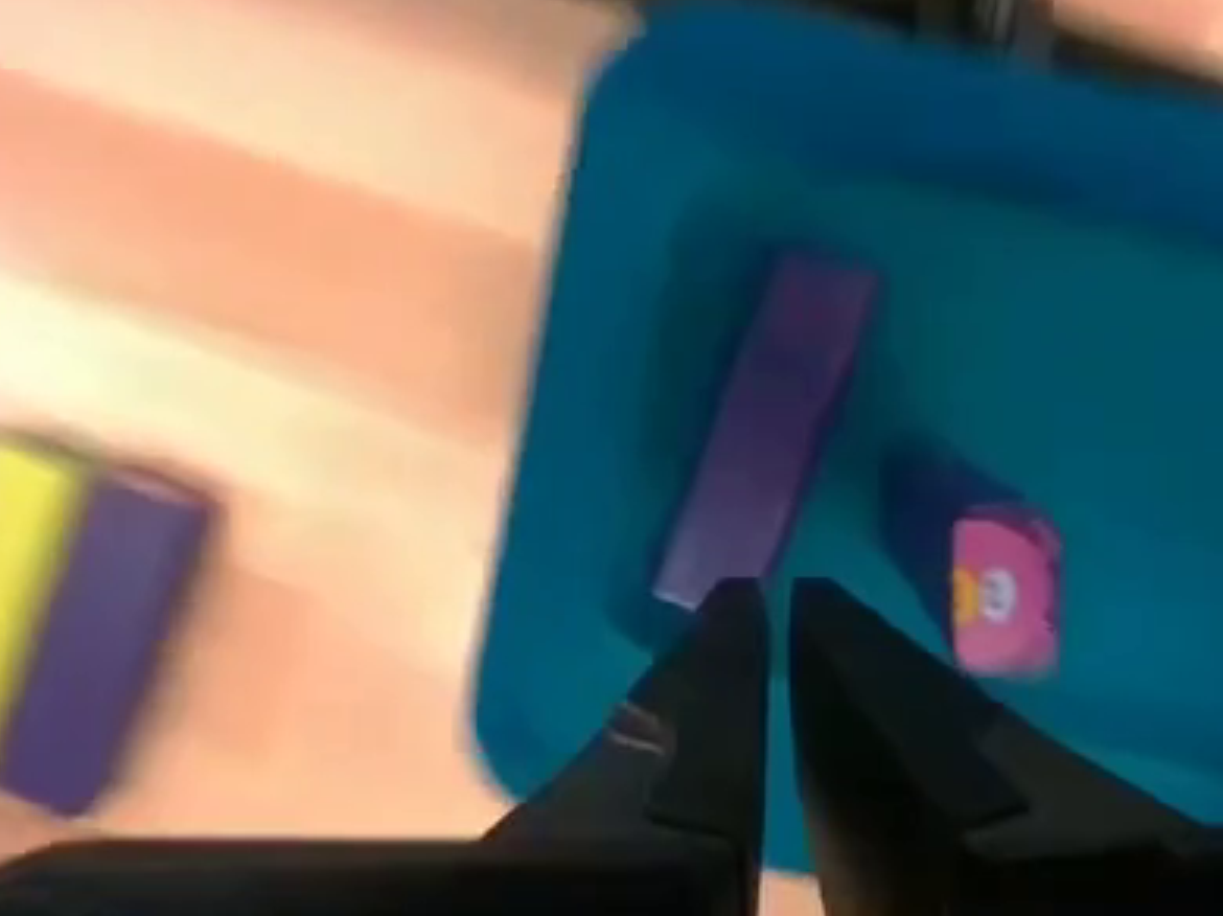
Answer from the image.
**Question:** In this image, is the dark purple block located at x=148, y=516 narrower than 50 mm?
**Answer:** Yes.

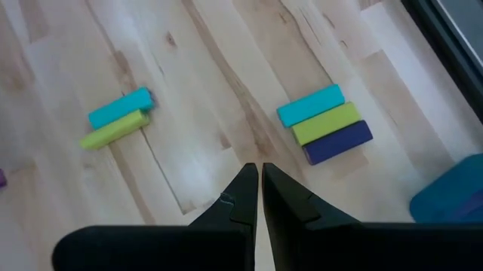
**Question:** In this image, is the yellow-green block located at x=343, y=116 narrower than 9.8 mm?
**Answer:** No.

